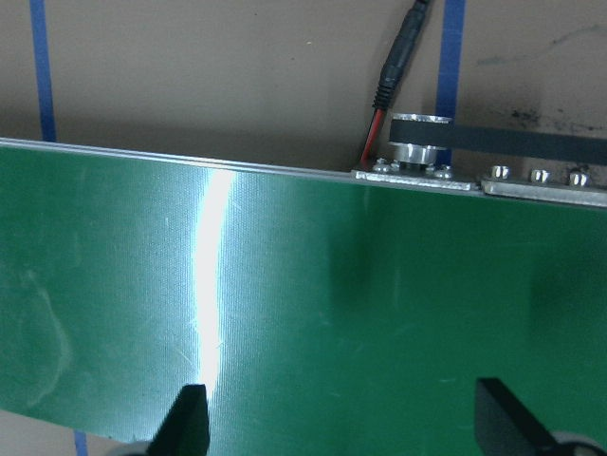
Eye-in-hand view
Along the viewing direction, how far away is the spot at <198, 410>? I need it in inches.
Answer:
5.2
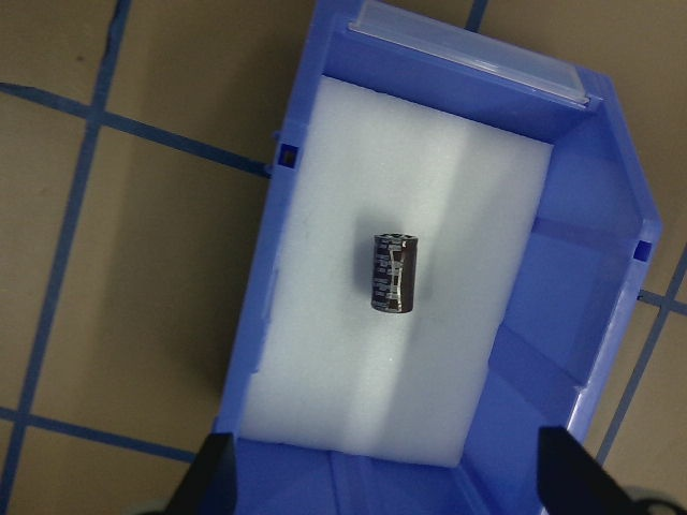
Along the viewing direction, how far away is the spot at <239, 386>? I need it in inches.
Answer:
10.4
